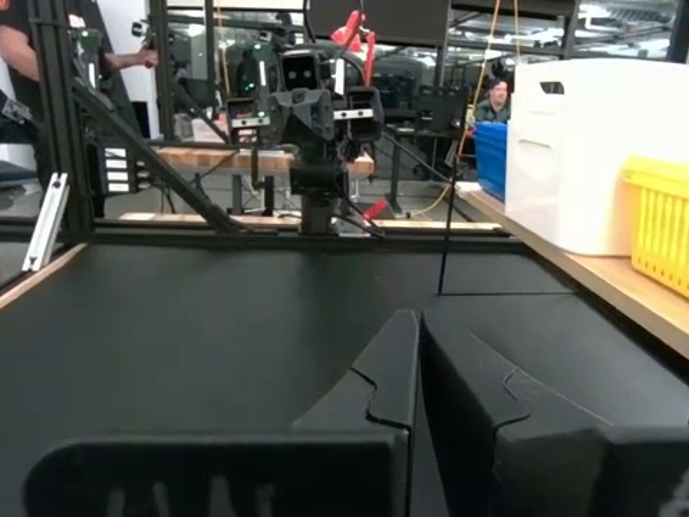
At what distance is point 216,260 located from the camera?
715 mm

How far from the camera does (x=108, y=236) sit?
30.41 inches

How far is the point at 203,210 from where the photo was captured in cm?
77.6

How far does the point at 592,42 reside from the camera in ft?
15.82

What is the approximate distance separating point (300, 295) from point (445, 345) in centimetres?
52.6

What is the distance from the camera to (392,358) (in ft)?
0.26

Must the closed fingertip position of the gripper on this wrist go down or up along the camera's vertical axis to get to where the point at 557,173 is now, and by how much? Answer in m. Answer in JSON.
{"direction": "up", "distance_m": 0.078}

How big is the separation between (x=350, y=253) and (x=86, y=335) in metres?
0.39

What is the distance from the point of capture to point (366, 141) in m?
0.58

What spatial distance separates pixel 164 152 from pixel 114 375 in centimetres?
161.2

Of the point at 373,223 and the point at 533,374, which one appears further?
the point at 373,223

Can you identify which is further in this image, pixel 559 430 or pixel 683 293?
pixel 683 293

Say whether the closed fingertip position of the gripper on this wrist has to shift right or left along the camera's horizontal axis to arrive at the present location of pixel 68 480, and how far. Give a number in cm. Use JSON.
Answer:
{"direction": "left", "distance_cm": 4.1}

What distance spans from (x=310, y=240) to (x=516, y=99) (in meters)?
0.46

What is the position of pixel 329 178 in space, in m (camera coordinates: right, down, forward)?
(-0.021, -0.121, 0.718)

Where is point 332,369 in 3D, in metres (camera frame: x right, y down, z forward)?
(-0.011, 0.105, 0.445)

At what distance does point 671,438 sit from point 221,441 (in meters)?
0.03

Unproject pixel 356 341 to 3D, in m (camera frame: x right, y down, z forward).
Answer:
(0.014, 0.087, 0.499)

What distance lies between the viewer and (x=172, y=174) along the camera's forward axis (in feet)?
2.48

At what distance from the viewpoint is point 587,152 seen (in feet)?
0.95

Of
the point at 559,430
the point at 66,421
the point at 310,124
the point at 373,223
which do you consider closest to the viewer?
the point at 559,430

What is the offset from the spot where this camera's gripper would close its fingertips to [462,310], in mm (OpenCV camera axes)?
(128, 47, 465)

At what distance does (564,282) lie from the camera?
2.210ft

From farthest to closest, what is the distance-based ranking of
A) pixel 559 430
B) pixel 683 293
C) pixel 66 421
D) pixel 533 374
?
pixel 533 374, pixel 66 421, pixel 683 293, pixel 559 430

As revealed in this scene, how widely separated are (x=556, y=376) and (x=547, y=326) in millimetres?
109

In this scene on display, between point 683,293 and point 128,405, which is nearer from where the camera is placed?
point 683,293

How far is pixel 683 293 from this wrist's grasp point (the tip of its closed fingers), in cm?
21.6
